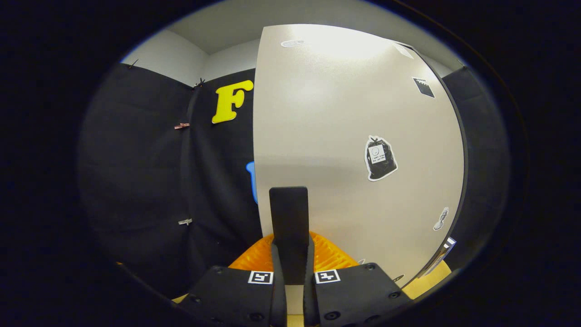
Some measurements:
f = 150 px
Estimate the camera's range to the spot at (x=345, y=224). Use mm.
129
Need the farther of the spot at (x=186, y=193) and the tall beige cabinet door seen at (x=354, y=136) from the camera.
spot at (x=186, y=193)
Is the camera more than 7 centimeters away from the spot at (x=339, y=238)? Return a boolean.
true
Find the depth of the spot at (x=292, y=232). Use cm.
10.3
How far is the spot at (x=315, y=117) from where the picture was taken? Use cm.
13.0
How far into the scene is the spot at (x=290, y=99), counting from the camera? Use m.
0.132
